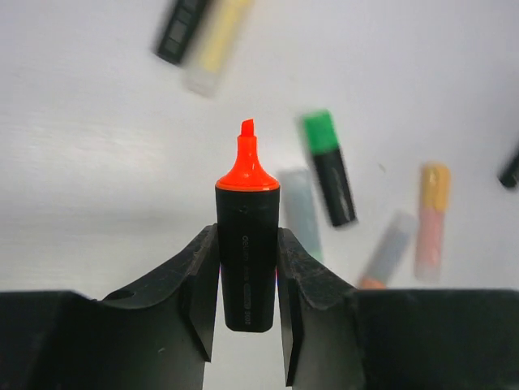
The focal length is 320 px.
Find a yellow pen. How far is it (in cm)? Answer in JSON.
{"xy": [206, 67], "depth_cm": 25.9}
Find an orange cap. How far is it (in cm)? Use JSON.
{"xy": [247, 176], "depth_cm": 12.7}
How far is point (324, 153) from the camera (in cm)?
27.5
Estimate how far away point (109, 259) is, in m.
0.24
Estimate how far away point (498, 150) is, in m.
0.35
